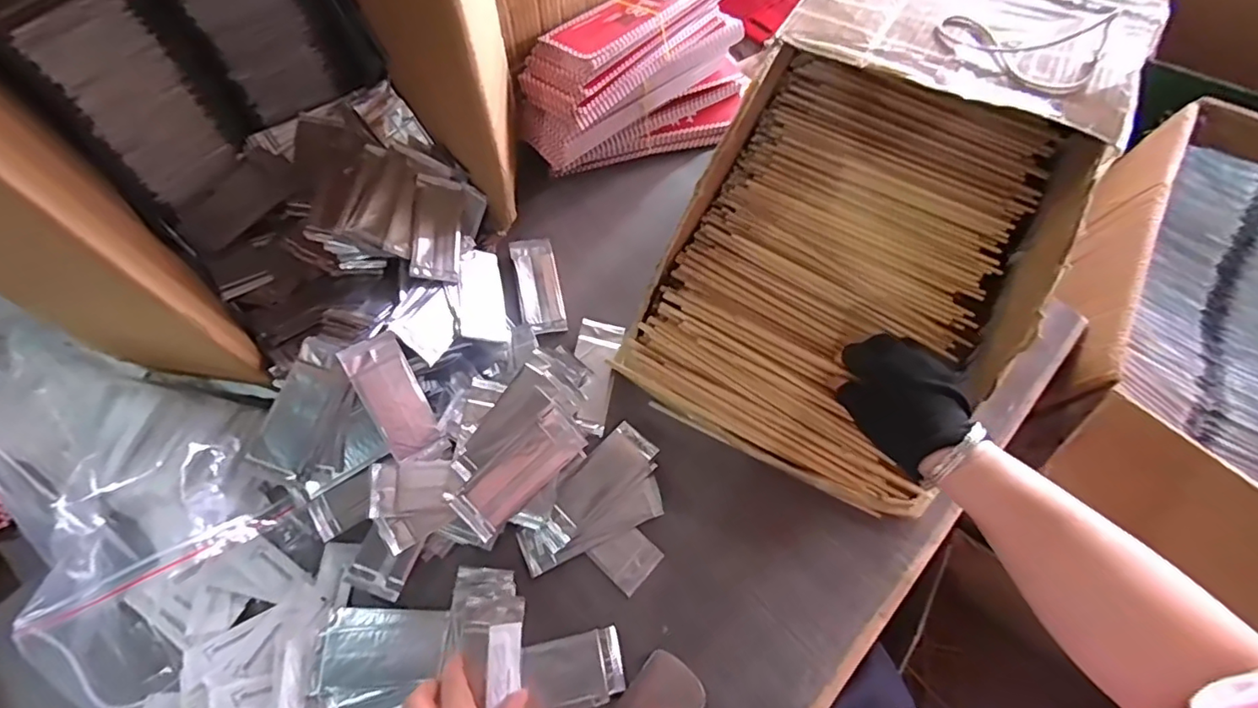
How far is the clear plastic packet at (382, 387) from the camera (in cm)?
49.0
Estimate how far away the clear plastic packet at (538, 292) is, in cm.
62.2
